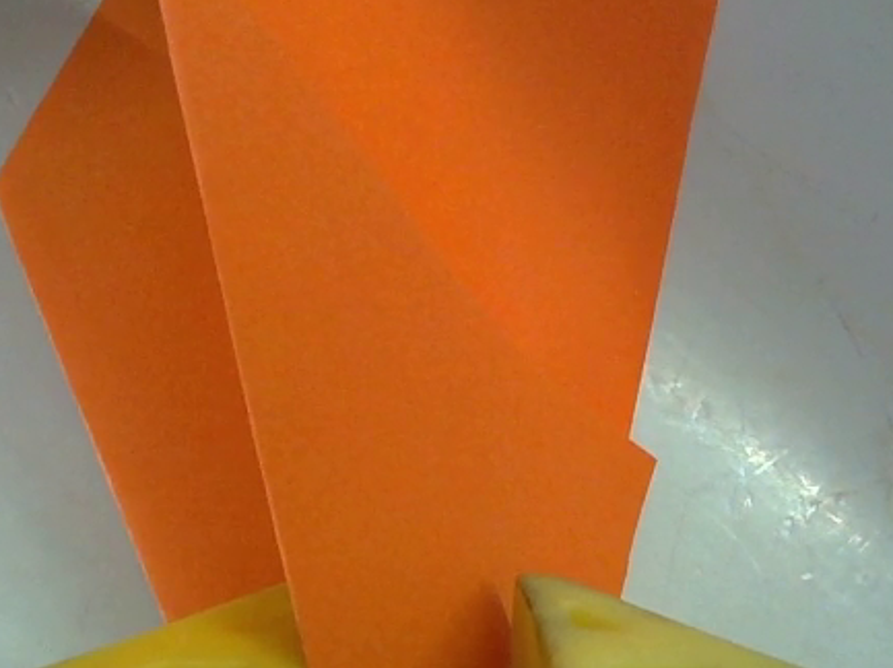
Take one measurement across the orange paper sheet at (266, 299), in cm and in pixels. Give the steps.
Physical size: about 9.2 cm
Endpoints: (26, 265), (642, 353)
Apparent size = sqrt((642 - 26)^2 + (353 - 265)^2) = 622 px
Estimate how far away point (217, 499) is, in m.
0.105
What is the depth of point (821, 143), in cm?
14.6
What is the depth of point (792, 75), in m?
0.150
